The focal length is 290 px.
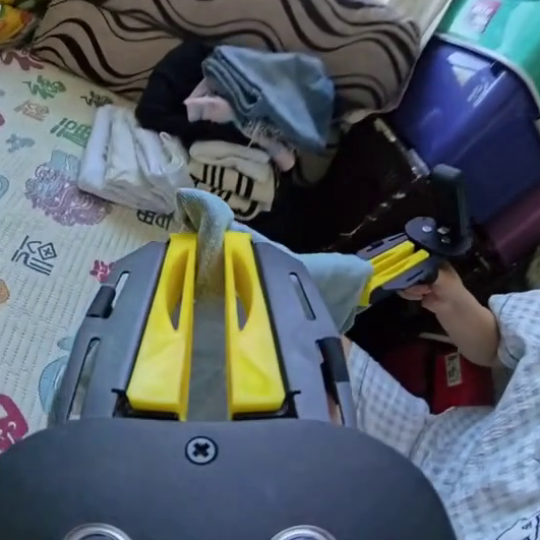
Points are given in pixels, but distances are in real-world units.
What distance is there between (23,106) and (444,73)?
125.4 cm

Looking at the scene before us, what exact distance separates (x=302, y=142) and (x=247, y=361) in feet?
2.145

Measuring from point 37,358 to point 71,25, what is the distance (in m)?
0.972

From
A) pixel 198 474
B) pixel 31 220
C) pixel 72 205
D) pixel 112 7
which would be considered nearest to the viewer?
pixel 198 474

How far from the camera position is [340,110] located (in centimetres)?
90.4

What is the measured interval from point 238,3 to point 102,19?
0.442 metres

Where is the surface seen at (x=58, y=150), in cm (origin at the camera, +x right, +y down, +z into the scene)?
(-47.5, -26.6, 49.0)

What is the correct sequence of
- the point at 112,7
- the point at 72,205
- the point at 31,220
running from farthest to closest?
the point at 112,7 > the point at 72,205 > the point at 31,220

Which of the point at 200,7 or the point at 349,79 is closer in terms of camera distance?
the point at 200,7

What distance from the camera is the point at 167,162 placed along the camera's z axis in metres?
0.537

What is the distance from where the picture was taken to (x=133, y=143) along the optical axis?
1.816 feet

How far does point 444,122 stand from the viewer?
2.320 ft

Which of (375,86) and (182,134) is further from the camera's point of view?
(375,86)

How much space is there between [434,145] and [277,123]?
1.722 ft

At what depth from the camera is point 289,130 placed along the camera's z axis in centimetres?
57.5

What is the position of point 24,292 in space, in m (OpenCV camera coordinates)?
(-0.377, 0.050, 0.340)

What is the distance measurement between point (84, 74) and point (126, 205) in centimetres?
56.3

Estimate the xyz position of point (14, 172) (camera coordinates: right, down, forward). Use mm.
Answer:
(-507, -184, 396)

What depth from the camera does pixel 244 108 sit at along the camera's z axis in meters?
0.508

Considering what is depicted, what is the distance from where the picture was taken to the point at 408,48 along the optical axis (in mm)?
728

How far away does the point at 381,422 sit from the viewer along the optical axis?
0.512 metres

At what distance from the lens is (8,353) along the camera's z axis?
28.9 centimetres

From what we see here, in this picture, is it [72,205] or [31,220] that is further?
[72,205]
